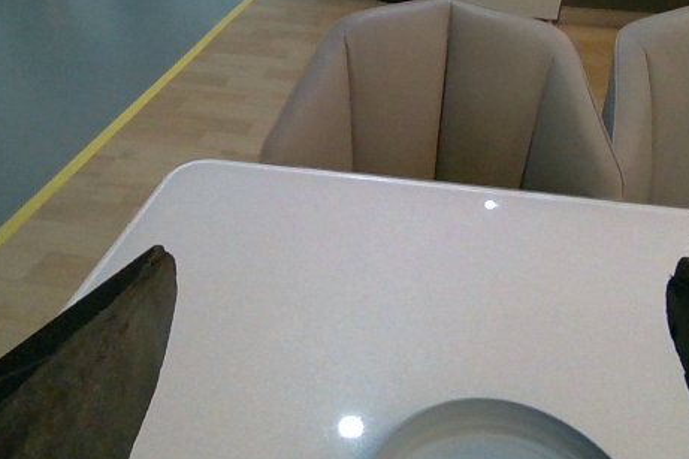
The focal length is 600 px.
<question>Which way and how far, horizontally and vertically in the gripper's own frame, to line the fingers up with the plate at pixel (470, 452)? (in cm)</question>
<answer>Right by 7.1 cm / down by 35.0 cm</answer>
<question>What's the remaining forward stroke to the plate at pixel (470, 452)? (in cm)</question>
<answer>19.2 cm</answer>
